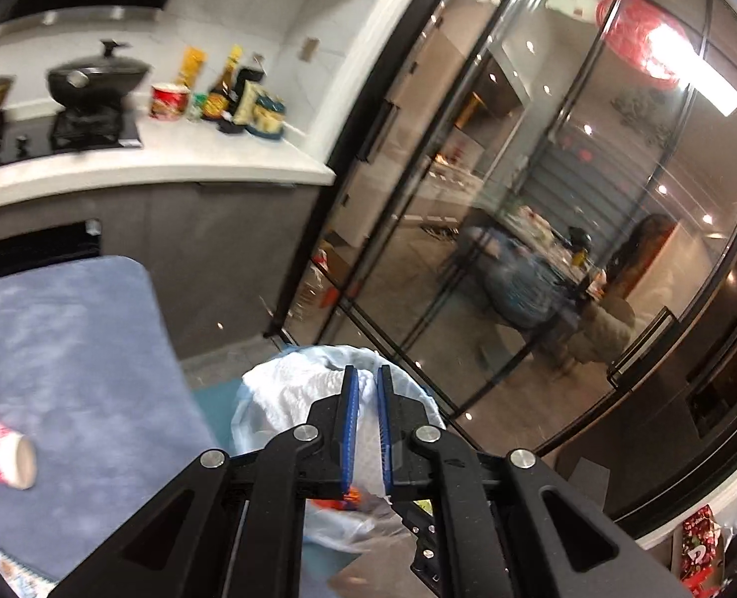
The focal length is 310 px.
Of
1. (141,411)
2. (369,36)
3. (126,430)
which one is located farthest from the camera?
(369,36)

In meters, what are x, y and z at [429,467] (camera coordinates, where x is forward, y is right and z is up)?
(0.069, 0.016, -0.043)

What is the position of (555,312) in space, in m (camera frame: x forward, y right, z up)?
(0.616, 0.434, -0.033)

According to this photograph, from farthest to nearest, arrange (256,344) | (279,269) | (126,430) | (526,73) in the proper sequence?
(256,344)
(279,269)
(526,73)
(126,430)

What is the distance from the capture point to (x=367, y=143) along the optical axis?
869mm

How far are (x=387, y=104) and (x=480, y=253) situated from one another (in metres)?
0.526

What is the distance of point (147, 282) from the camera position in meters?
0.353

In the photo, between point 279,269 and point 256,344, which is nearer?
point 279,269

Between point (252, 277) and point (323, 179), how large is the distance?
0.397 metres

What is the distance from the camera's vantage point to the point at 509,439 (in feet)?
2.384

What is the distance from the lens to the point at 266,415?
0.296 m

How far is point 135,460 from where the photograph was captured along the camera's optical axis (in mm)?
192

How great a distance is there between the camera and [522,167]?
2.027ft

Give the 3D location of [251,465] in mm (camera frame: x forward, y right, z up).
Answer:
(69, -31, -45)

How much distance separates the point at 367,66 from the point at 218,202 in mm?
578

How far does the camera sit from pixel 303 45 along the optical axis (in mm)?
814

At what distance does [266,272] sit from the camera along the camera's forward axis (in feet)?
3.278

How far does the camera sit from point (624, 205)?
0.480m

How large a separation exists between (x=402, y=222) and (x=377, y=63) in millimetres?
498

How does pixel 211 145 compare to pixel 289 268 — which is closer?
pixel 211 145

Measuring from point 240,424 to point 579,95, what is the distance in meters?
0.921

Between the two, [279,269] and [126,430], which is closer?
[126,430]

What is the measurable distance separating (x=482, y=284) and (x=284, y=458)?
2.409 feet
